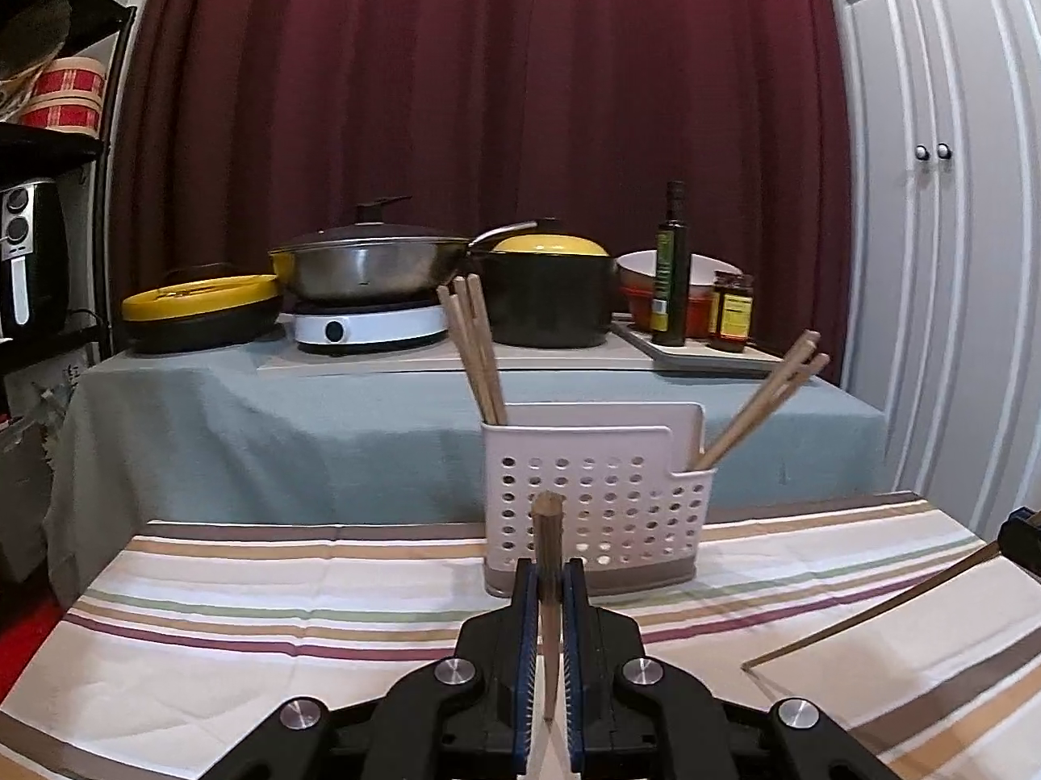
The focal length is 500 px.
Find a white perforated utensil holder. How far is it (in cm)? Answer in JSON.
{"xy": [615, 460], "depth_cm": 36.0}
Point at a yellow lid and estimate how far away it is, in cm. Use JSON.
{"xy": [525, 242], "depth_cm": 69.3}
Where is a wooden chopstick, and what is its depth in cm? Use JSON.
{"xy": [803, 348], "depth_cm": 31.1}
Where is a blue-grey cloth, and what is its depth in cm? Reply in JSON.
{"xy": [202, 435], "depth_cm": 53.8}
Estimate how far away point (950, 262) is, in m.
0.718
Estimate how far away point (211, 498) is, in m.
0.558
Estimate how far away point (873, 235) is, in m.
0.940
